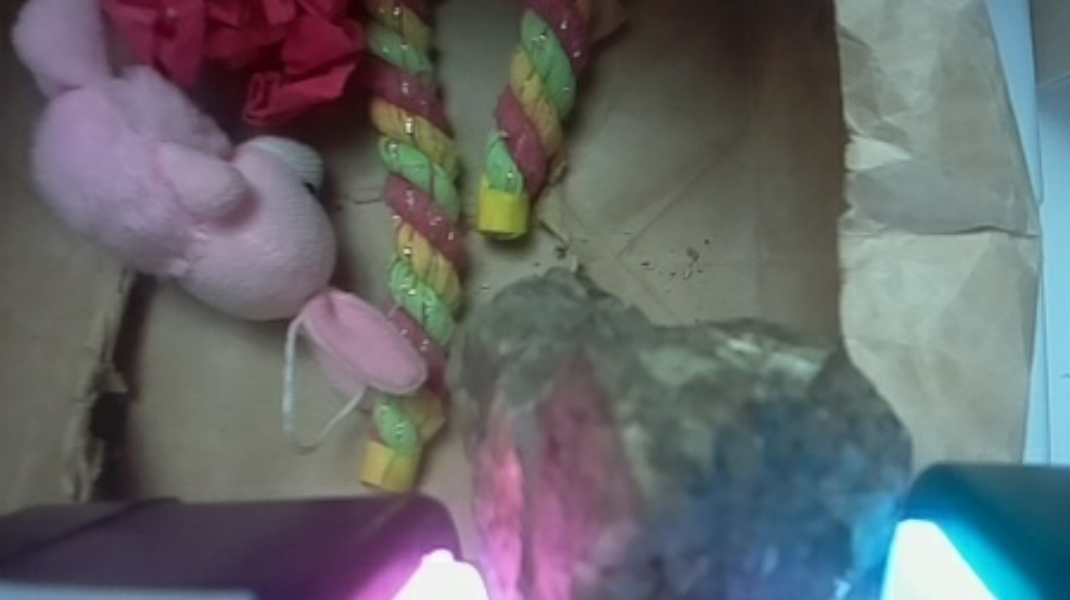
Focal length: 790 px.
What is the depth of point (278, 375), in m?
0.193
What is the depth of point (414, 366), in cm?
17.1
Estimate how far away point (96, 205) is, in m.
0.147
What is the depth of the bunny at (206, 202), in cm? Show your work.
Actual size ≈ 10.6 cm
Endpoints: (13, 38), (420, 383)
Size in pixels = √((420 - 13)² + (383 - 38)²) = 534 px
Distance from the camera = focal length × actual size / size in pixels = 790 × 10.6 / 534 = 15.7 cm
